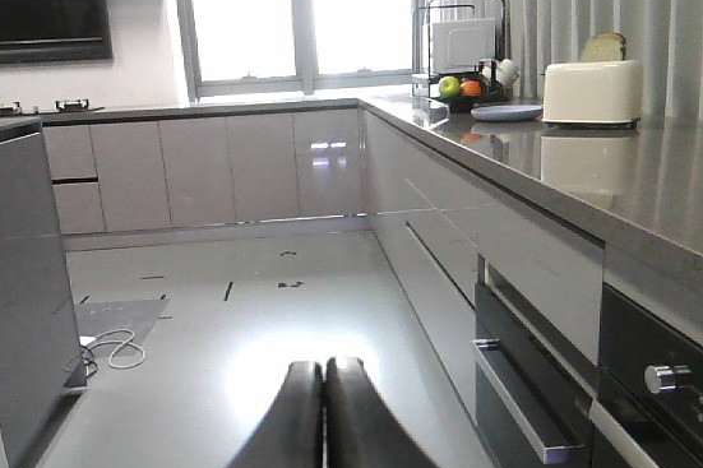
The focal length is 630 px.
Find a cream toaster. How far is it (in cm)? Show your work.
Position in the image: (592, 91)
Edge pixels: (544, 91), (641, 91)
Apparent size = 641 - 544 = 97 px
Real size ~ 22.4 cm
Depth = focal length * real size / apparent size = 630 * 22.4 / 97 = 145.5 cm
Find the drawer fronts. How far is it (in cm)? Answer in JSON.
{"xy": [516, 385], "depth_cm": 123.7}
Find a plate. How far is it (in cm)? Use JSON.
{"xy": [505, 112], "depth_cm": 183.4}
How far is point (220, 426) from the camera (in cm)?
185.0
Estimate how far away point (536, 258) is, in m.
1.09
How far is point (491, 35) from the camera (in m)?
2.98
